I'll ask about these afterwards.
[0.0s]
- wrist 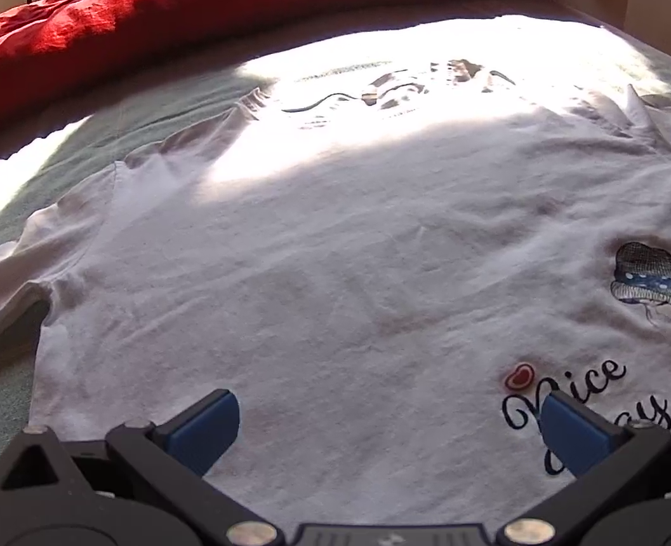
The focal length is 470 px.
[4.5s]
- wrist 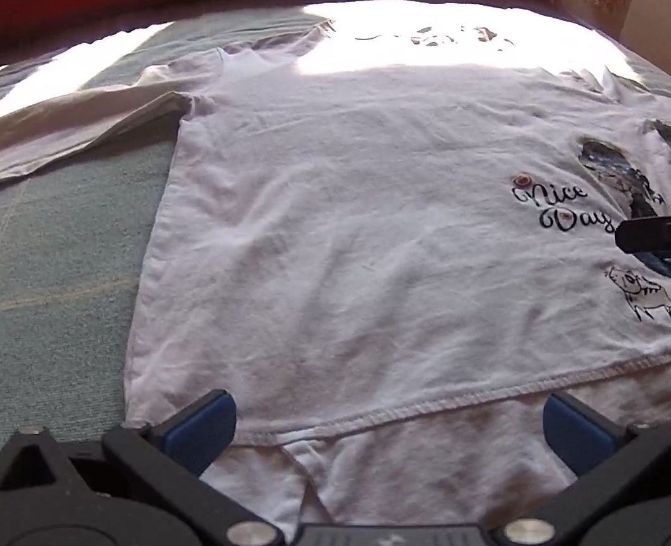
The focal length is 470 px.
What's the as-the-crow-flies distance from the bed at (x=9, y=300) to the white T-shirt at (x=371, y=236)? 216 millimeters
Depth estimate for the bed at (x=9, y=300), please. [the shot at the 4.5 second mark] 225 millimeters
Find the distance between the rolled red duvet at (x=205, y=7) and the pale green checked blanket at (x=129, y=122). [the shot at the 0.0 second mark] 230 millimeters
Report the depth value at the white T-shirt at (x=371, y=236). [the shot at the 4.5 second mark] 268 millimeters
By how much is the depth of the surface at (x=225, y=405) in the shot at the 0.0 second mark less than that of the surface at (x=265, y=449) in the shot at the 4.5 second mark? 45 millimeters
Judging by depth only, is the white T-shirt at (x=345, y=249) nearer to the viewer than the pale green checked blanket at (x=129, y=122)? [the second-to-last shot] yes
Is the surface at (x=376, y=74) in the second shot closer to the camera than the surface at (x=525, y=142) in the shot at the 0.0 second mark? no
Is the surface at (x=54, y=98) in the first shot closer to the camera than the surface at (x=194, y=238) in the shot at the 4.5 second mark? no
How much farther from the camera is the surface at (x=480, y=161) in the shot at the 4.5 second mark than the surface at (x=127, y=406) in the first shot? 120 millimeters
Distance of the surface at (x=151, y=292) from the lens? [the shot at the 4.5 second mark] 224 millimeters
